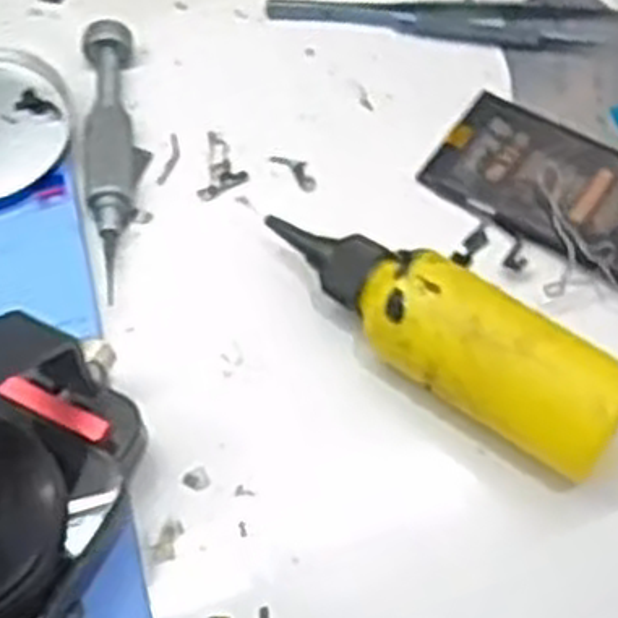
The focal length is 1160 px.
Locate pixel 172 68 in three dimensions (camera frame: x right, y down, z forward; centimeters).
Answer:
(-4.9, -8.7, 42.0)

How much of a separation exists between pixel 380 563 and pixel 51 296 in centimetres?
13.2

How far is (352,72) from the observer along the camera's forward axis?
41.8cm

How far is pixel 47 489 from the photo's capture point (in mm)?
294

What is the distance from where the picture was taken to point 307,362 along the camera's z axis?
1.185ft

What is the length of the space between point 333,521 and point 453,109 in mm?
155

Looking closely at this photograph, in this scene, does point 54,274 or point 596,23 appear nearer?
point 54,274

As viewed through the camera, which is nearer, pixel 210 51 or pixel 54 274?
pixel 54 274

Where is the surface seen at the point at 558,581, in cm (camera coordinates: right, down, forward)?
(7.1, 7.7, 32.8)

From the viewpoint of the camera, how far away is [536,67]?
41.5 cm

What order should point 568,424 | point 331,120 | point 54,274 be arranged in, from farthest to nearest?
1. point 331,120
2. point 54,274
3. point 568,424

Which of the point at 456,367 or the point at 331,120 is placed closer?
the point at 456,367

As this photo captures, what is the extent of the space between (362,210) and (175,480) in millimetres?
112

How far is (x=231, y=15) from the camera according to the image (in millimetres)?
432

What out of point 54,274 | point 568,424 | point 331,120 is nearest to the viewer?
point 568,424

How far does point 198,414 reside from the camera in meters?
0.353

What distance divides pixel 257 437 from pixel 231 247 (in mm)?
68

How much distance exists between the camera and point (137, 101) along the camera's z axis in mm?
411

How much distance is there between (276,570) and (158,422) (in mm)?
58

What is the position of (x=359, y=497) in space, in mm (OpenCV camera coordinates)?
(15, 55, 339)

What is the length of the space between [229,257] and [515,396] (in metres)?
0.109

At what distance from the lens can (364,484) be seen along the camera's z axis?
0.341m

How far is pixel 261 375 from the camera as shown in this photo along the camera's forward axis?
0.359 metres
